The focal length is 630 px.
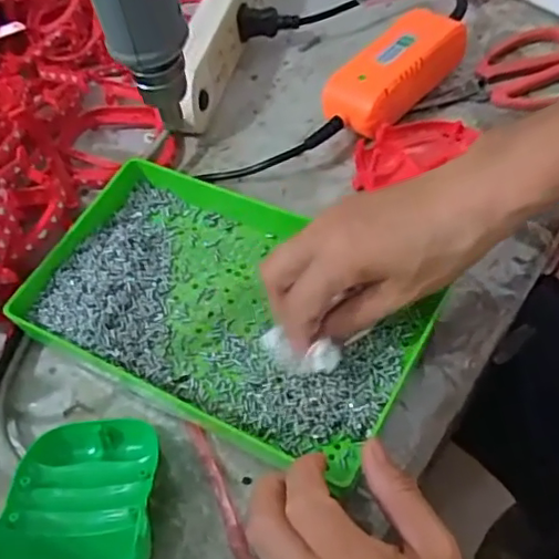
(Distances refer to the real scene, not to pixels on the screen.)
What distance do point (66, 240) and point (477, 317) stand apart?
0.275 metres

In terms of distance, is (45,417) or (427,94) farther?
(427,94)

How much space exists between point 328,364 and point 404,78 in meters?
0.236

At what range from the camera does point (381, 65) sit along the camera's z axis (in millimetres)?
475

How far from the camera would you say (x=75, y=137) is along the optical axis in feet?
1.808

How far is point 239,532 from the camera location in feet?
1.106

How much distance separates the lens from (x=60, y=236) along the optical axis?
16.89 inches

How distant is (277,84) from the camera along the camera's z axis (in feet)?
1.792

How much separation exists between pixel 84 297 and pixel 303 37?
31.5cm

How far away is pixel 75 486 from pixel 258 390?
0.116m

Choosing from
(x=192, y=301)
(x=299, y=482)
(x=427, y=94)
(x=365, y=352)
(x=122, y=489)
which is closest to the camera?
(x=299, y=482)

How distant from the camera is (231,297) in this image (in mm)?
409

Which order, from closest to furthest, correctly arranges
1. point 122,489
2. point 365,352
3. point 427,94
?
point 122,489
point 365,352
point 427,94

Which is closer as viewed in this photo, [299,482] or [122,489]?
[299,482]

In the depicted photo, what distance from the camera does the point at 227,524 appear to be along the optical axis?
1.115 feet

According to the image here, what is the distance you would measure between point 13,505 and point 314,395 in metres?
0.173

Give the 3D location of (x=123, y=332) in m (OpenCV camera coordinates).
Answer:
(-0.098, 0.033, 0.389)

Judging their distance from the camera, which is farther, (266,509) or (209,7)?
(209,7)

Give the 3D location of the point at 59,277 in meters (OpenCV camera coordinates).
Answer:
(-0.147, -0.001, 0.415)

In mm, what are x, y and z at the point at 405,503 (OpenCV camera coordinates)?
(60, 106, 295)

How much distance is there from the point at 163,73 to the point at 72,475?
0.219 metres

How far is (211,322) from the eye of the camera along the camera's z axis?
0.399 metres

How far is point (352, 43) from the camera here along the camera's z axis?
0.566 metres
